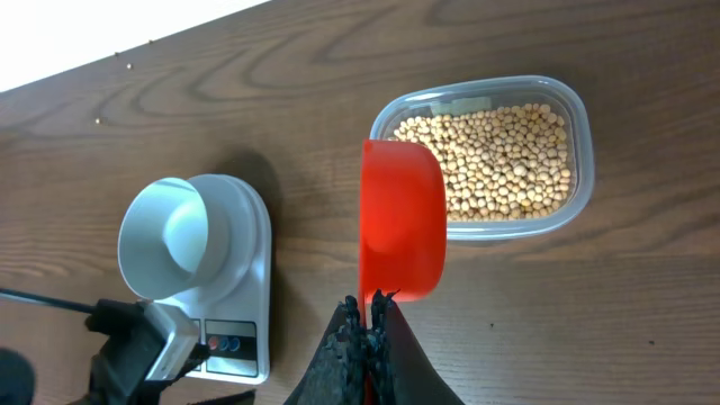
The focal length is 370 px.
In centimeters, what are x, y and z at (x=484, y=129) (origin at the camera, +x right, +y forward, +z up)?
(10.4, 29.7, 5.8)

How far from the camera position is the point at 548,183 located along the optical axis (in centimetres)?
26.2

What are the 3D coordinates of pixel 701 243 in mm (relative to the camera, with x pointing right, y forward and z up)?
(255, 268, -32)

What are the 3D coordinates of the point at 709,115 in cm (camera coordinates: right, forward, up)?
(27.6, 28.3, 6.7)

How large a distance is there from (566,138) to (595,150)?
0.06 meters

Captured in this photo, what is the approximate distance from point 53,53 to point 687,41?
821 millimetres

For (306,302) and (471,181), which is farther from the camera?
(306,302)

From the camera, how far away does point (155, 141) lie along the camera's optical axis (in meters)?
0.51

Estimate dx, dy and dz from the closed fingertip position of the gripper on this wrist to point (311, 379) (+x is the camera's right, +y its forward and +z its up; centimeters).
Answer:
(-0.8, -3.1, 0.4)

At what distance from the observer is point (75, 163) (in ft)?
1.85

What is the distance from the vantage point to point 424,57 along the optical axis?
0.38 metres

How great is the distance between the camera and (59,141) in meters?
0.59

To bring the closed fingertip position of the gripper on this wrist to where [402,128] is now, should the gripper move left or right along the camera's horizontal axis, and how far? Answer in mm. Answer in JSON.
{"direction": "right", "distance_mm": 39}

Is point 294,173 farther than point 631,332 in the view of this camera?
Yes

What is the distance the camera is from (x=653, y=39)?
308 mm

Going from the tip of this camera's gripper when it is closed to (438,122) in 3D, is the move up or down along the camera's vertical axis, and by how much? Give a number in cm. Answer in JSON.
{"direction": "up", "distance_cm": 10.1}

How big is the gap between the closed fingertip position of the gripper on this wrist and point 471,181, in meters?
0.22

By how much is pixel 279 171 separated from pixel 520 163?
0.841 feet

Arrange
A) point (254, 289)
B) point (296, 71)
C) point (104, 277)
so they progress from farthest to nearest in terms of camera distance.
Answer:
point (104, 277)
point (296, 71)
point (254, 289)

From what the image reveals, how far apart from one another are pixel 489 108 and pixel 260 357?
1.035 ft

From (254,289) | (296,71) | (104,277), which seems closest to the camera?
(254,289)

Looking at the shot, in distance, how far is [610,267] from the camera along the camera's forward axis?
0.938 ft

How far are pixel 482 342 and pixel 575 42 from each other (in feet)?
0.92

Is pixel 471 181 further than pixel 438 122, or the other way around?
pixel 438 122

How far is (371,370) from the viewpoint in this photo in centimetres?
6.7

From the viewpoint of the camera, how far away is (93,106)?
1.892 ft

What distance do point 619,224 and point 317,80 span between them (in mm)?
330
